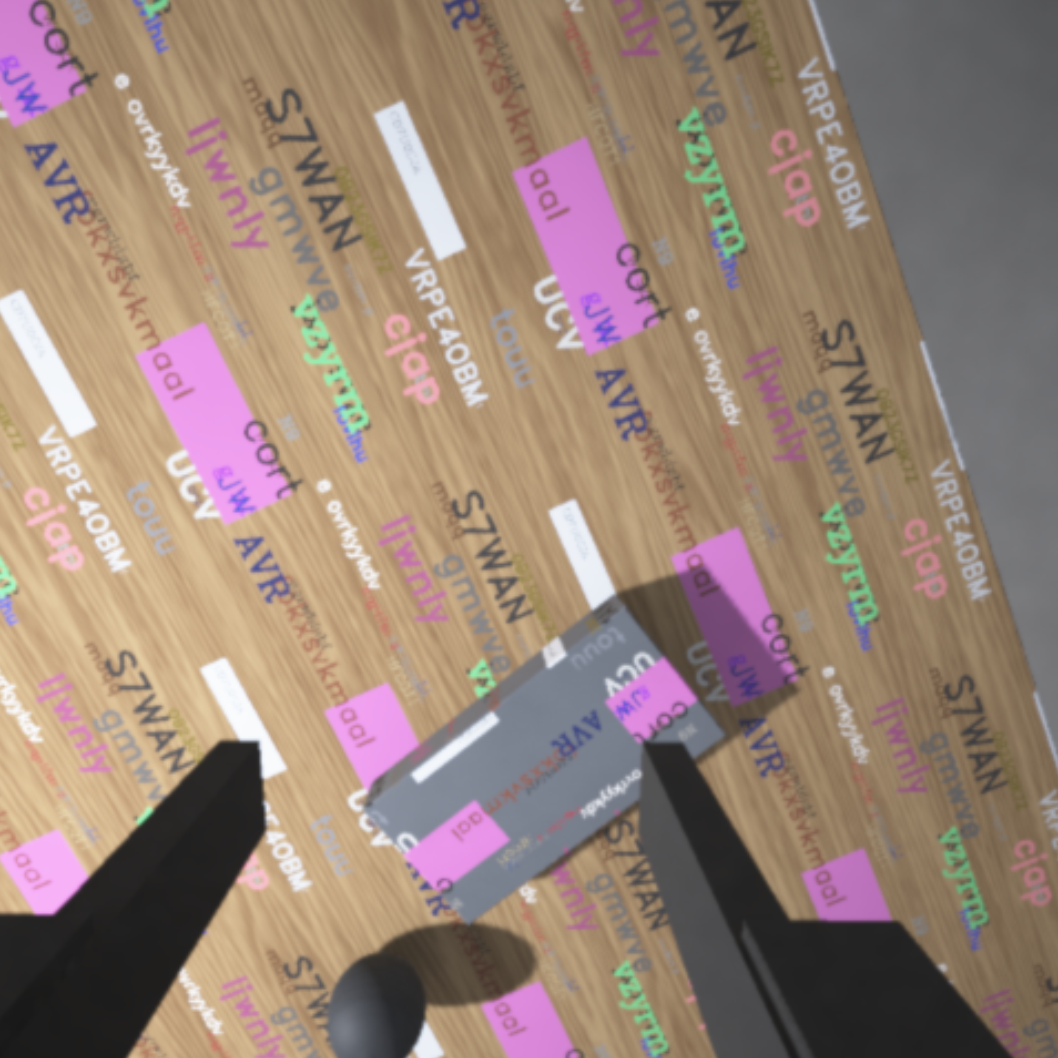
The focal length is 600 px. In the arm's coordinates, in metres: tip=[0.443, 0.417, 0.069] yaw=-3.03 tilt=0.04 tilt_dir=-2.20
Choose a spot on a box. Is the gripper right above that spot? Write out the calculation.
Box: pixel (537, 761)
Where the gripper would land: (468, 623)
Gap right in the picture ~ 0.027 m
Gap up in the picture ~ -0.048 m
Picture right, in the arm's axes = (cos(yaw), sin(yaw)) = (cos(-3.03), sin(-3.03)) = (-0.994, -0.111)
Picture up, in the arm's axes = (-sin(yaw), cos(yaw)) = (0.111, -0.994)
Move = gap right * picture right + gap up * picture up = 0.027 * (-0.994, -0.111) + (-0.048) * (0.111, -0.994) = (-0.032, 0.045) m
New position = tip + move = (0.443, 0.417) + (-0.032, 0.045) = (0.411, 0.462) m
Distance to move = sqrt((-0.032)**2 + 0.045**2) = 0.055 m
Lined up (within 0.02 m)? 0.055 >= 0.02, so no
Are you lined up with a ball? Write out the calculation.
Ball: pixel (375, 1014)
Where the gripper would land: (468, 623)
Gap right in the picture ~ -0.035 m
Gap up in the picture ~ -0.143 m
Picture right, in the arm's axes = (cos(yaw), sin(yaw)) = (cos(-3.03), sin(-3.03)) = (-0.994, -0.111)
Picture up, in the arm's axes = (-sin(yaw), cos(yaw)) = (0.111, -0.994)
Move = gap right * picture right + gap up * picture up = -0.035 * (-0.994, -0.111) + (-0.143) * (0.111, -0.994) = (0.019, 0.146) m
New position = tip + move = (0.443, 0.417) + (0.019, 0.146) = (0.462, 0.563) m
Distance to move = sqrt(0.019**2 + 0.146**2) = 0.147 m
Lined up (within 0.02 m)? 0.147 >= 0.02, so no
